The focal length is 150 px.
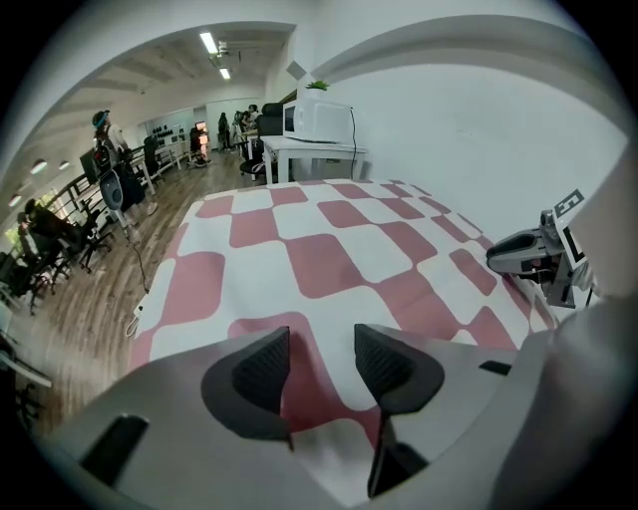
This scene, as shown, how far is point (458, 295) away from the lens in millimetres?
123

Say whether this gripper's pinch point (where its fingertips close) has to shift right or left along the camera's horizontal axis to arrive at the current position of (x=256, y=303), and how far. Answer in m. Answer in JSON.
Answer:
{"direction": "left", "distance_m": 0.058}

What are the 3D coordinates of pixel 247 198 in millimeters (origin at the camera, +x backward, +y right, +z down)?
(-202, -106, -82)

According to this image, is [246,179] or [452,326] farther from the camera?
[246,179]

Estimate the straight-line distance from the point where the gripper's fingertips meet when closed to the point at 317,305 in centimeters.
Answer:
1.7

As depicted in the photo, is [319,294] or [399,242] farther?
[399,242]

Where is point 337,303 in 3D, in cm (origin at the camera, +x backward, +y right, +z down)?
(-11.7, 1.4, 3.9)

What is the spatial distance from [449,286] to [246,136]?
2.657 metres

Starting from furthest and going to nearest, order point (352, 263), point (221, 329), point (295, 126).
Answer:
1. point (295, 126)
2. point (352, 263)
3. point (221, 329)

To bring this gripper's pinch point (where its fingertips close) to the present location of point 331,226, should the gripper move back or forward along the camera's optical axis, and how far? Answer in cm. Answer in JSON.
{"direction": "forward", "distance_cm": 5.8}

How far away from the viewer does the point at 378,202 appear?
226 millimetres

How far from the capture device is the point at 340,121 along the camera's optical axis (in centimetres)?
70.8

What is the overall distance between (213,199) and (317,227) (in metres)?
0.174

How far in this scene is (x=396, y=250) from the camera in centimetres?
15.2

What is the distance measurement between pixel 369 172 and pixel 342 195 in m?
0.938

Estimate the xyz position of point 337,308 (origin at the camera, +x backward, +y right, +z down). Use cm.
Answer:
(-11.5, 1.4, 4.3)

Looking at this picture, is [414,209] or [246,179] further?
[246,179]

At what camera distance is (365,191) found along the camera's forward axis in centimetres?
25.4

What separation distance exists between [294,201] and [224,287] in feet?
0.468

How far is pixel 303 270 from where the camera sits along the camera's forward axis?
132mm

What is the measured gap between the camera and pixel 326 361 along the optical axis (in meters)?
0.094

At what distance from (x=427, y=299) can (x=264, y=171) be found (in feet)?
5.574

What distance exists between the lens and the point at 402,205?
0.755 feet

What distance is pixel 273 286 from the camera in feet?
0.398

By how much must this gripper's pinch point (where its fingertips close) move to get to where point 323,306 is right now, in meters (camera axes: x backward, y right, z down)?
(-0.005, -0.005, -0.012)

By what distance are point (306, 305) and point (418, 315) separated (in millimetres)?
97

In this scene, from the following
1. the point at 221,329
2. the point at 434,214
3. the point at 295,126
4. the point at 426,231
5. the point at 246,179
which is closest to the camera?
the point at 221,329
